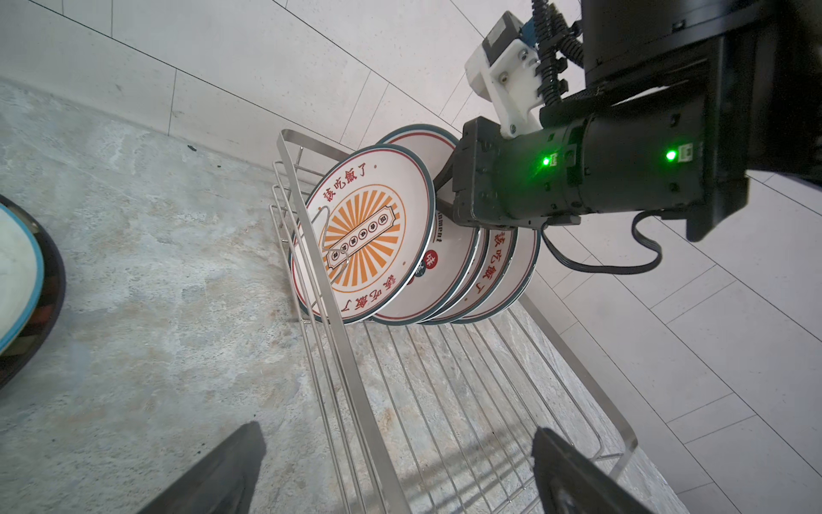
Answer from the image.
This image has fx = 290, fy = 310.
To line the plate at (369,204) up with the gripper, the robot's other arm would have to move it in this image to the right.
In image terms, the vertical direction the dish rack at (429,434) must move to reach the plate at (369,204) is up.
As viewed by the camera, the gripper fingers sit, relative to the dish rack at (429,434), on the left.
